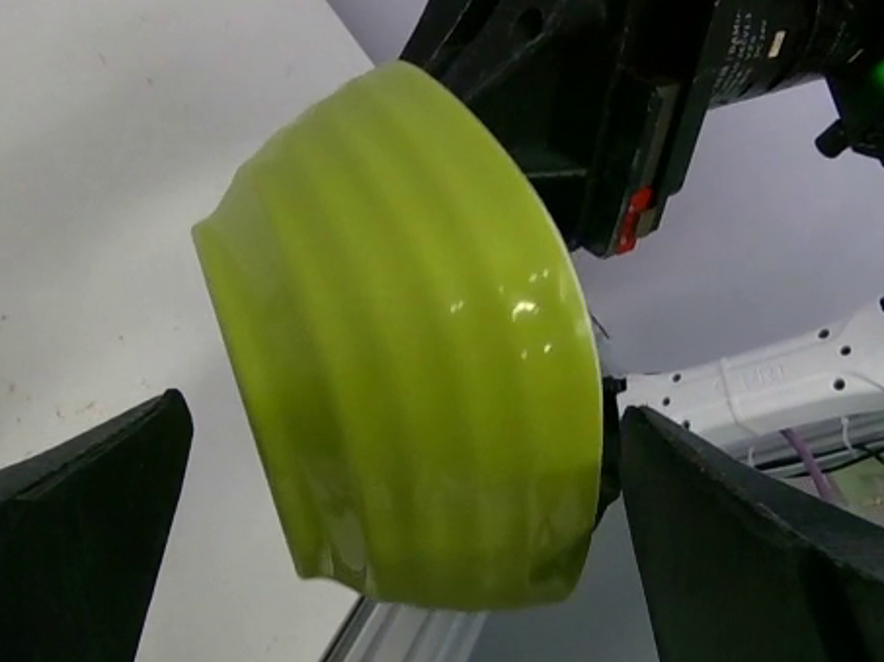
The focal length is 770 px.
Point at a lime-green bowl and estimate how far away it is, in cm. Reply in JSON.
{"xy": [402, 311], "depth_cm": 11.3}
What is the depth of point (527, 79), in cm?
18.6
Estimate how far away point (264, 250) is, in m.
0.125
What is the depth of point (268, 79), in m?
0.661
